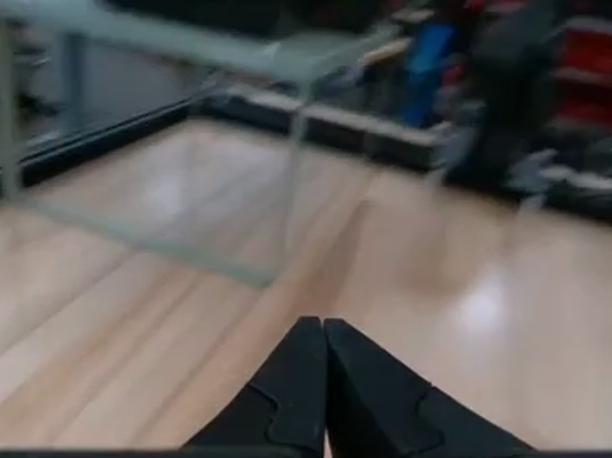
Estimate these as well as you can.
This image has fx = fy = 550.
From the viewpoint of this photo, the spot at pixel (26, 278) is 33 centimetres away.
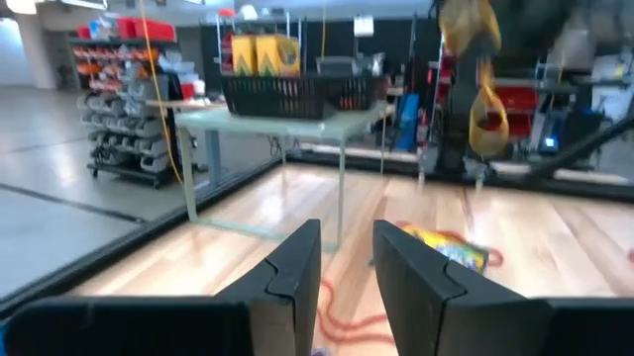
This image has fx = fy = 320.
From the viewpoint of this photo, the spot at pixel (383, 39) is 357 centimetres away.
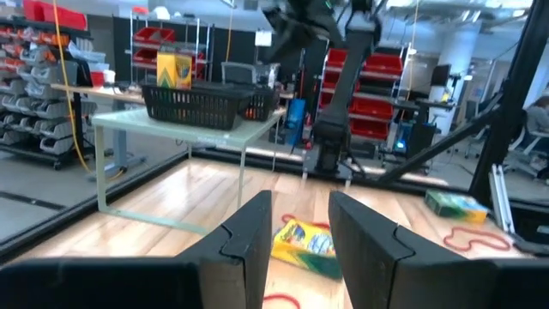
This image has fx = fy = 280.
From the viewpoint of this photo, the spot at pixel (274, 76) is 355 centimetres away.
